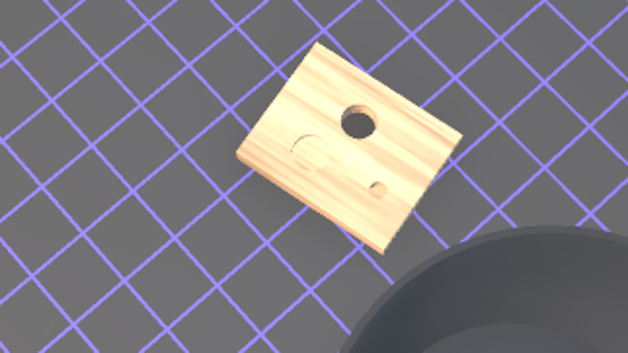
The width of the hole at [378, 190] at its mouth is 1.0 centimeters.
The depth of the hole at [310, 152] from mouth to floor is 0.4 centimeters.
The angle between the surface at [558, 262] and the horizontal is 81 degrees.
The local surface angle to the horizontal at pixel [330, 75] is 0 degrees.
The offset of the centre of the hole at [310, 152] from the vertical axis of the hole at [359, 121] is 3.1 centimeters.
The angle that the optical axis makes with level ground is 74 degrees.
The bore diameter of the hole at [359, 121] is 2.0 centimeters.
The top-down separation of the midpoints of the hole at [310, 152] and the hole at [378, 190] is 4.1 centimeters.
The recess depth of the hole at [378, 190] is 0.9 centimeters.
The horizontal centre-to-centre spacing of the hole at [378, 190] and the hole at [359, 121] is 3.9 centimeters.
